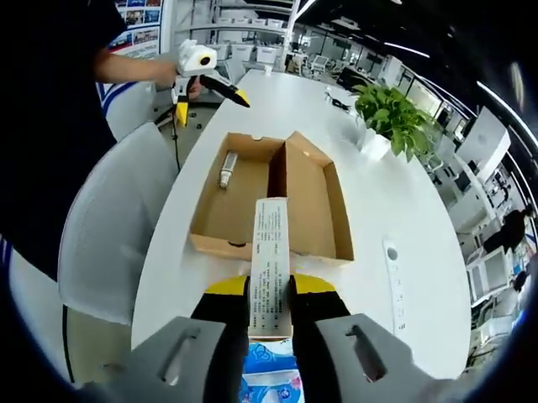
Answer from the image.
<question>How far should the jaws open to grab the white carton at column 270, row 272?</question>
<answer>2.6 cm or so.</answer>
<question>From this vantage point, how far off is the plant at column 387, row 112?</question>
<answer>I'd say 44.1 cm.</answer>
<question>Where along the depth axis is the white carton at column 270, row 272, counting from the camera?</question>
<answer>Depth: 11.3 cm.</answer>
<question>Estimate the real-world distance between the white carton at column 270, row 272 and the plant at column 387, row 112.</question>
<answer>roughly 61.0 cm</answer>
